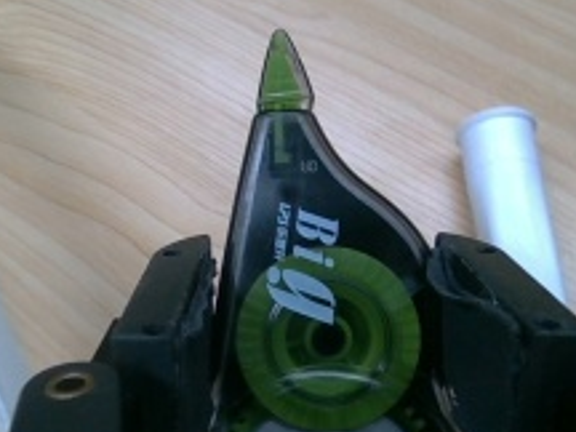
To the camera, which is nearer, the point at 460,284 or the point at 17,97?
the point at 460,284

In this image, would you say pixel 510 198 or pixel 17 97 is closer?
pixel 510 198

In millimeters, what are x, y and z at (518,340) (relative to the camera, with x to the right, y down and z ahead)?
(28, 15, 70)

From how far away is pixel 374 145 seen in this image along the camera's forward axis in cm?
22.2

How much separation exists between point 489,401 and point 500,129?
0.445 feet

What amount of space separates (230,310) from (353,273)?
0.78 inches

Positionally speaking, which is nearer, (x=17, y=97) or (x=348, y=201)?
(x=348, y=201)

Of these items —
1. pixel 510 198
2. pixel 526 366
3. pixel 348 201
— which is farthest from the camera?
pixel 510 198

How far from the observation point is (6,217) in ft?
0.734

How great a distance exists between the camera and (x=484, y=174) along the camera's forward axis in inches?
7.52

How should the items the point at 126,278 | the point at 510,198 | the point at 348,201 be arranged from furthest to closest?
the point at 126,278 > the point at 510,198 > the point at 348,201

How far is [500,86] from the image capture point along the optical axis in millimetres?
229

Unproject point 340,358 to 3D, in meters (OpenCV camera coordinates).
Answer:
(0.008, 0.021, 0.086)

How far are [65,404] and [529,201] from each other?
15.9 cm

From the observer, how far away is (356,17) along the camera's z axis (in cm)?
25.0

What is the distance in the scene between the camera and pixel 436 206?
209 millimetres

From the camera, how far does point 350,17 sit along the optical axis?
9.84 inches

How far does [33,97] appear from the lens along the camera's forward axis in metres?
0.248

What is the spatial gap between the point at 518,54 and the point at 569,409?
19.5cm

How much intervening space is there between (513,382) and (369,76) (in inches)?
7.19

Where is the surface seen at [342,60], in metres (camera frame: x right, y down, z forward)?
(0.022, -0.064, 0.241)

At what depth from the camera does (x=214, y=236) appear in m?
0.212
